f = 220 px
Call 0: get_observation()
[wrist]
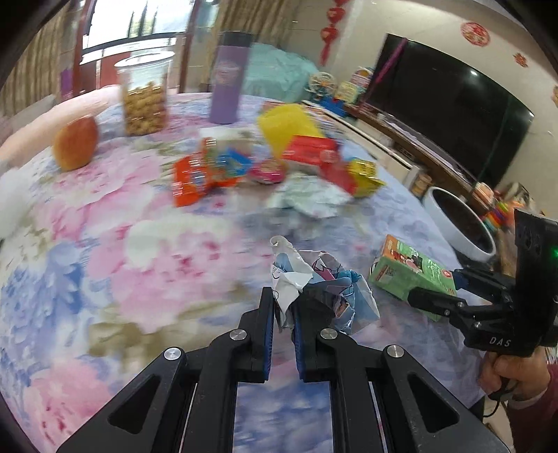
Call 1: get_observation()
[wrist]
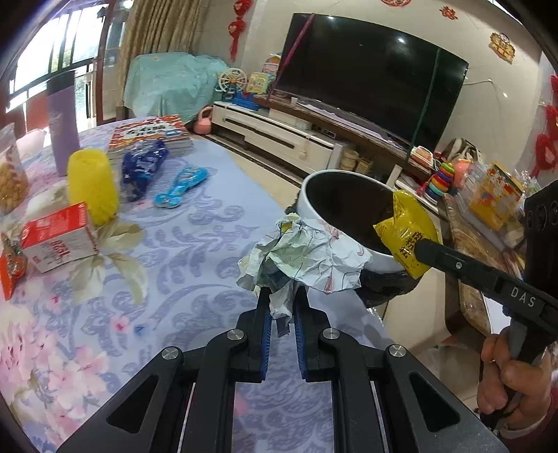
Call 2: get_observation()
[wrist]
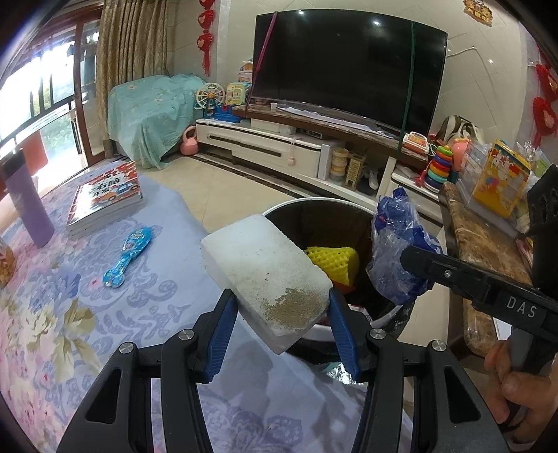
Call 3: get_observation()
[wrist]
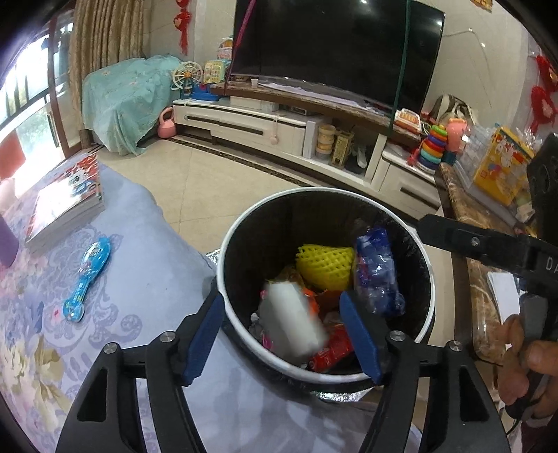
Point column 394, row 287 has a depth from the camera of 16.9 cm.
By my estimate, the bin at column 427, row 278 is 16.5 cm from the camera.
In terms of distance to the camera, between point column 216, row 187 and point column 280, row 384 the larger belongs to point column 216, row 187.
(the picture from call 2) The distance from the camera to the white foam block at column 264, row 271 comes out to 10.9 cm.
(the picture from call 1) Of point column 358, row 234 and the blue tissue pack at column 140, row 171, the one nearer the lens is the blue tissue pack at column 140, row 171.
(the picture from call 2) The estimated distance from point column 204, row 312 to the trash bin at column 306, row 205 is 19.8 cm.
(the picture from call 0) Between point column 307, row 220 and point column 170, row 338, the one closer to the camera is point column 170, row 338.
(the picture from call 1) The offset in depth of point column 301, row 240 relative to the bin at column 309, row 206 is -14.6 cm.
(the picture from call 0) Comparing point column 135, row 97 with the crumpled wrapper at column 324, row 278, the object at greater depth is point column 135, row 97.
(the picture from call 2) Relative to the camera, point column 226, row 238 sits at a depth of 11.8 cm.
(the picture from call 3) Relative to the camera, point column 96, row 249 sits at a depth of 17.2 cm.
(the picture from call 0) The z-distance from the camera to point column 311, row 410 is 11.2 cm.
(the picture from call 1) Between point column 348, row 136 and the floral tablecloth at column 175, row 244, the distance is 116.5 cm.
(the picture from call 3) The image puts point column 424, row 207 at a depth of 87.7 cm.
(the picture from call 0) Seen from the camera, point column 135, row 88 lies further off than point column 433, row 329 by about 5.8 cm.
